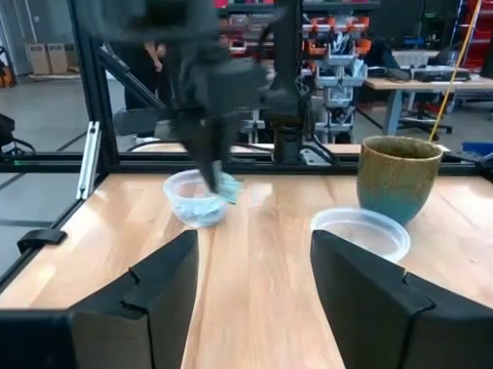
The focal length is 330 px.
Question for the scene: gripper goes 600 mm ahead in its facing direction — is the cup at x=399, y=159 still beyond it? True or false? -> False.
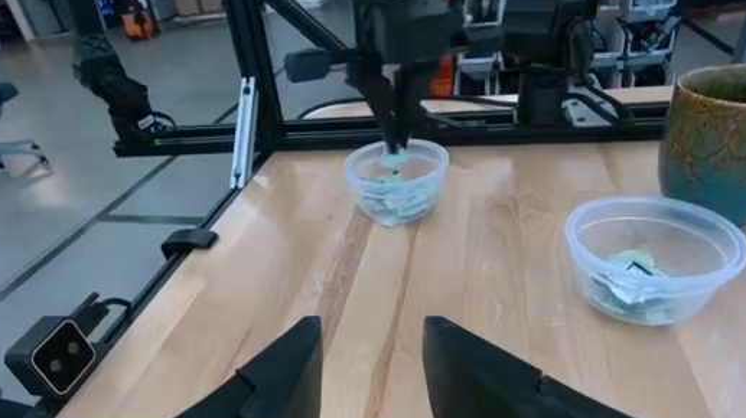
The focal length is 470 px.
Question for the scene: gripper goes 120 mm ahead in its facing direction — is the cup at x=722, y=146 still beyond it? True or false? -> True.
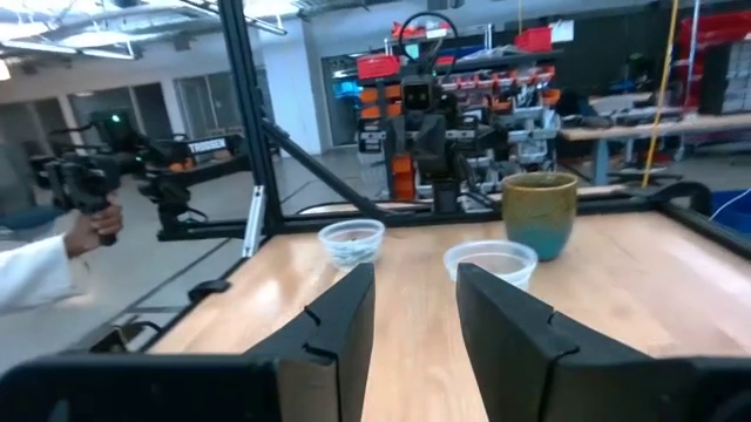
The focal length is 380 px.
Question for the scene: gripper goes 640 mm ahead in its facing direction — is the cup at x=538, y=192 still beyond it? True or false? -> False.
